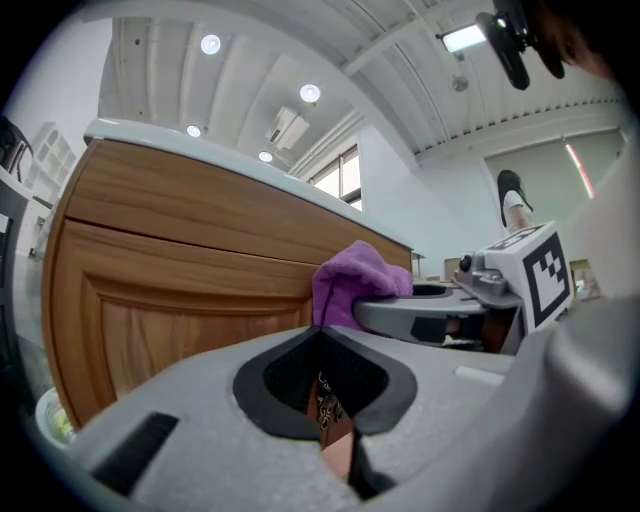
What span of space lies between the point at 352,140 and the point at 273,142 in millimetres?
2626

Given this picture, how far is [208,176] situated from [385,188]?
328.3 centimetres

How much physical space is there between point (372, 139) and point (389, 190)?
173.9 centimetres

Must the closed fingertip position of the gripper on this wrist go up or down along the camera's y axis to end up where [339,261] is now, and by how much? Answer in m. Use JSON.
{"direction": "up", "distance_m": 0.046}

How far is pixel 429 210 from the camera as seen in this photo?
208.5 centimetres

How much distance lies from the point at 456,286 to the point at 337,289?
0.395 ft

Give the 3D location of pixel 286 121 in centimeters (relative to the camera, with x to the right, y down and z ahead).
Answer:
(-107.5, -421.4, 393.1)

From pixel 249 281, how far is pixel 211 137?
7.581m

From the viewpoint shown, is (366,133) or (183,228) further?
(366,133)

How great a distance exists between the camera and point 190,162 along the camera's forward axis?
0.094m

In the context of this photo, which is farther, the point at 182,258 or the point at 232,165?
the point at 232,165

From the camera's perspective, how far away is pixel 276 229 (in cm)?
14.1

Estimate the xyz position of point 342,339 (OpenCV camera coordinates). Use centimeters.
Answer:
(1.3, 5.2, 8.2)

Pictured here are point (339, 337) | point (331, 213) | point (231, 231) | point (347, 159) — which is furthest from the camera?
point (347, 159)

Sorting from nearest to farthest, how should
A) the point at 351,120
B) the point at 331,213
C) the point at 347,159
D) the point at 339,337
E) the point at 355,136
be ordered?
the point at 339,337 → the point at 331,213 → the point at 351,120 → the point at 355,136 → the point at 347,159

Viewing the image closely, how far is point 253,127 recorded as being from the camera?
4.272m

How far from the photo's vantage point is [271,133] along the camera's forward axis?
4.226 m

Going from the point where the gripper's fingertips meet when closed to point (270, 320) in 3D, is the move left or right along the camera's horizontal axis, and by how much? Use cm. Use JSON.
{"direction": "left", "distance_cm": 5.4}

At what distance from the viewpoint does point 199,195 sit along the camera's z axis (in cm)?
9.9

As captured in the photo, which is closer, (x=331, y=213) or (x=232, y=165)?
(x=232, y=165)

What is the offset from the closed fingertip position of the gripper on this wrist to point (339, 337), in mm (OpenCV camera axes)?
(4, -1, -25)

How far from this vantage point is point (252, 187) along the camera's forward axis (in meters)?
0.129

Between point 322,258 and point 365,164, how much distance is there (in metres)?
3.940

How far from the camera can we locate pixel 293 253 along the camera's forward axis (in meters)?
0.150

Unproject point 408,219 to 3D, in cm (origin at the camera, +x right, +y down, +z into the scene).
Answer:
(152.4, -55.4, 235.3)

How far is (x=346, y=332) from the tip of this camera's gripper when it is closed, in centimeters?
1.9

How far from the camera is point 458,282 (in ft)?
0.405
